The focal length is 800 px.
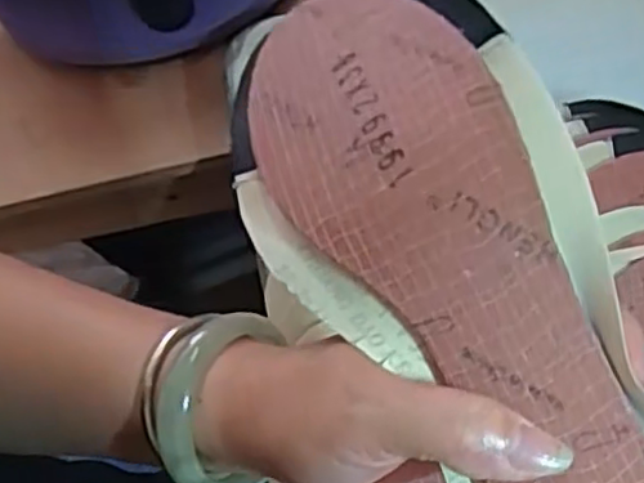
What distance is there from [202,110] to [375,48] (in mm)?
364

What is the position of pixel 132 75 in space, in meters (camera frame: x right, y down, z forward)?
(-0.129, -0.115, 0.641)

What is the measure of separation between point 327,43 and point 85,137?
379 millimetres

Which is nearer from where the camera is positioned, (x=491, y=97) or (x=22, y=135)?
(x=491, y=97)

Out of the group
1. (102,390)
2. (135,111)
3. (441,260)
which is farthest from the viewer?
(135,111)

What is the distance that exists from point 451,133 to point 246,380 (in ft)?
0.349

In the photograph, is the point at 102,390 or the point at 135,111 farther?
the point at 135,111

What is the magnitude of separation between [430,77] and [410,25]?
2.2cm

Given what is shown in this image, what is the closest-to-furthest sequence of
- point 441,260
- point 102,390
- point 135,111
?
point 441,260 < point 102,390 < point 135,111

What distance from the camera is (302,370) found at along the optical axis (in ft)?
0.847

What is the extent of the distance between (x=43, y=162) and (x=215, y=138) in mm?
117

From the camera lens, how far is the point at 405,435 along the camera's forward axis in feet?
0.727

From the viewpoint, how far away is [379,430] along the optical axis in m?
0.225

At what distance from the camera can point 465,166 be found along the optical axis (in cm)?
23.3

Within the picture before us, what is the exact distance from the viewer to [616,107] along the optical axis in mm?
463

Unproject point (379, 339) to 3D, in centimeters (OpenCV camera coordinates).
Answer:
(1.8, 3.0, 24.7)

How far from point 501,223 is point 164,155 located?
409 millimetres

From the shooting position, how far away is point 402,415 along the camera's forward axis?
224mm

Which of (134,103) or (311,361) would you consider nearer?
(311,361)

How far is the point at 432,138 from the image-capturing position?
0.783 feet

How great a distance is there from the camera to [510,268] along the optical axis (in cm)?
22.9

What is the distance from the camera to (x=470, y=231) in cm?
23.1

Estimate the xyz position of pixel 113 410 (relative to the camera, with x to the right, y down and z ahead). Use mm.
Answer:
(-72, 61, 301)
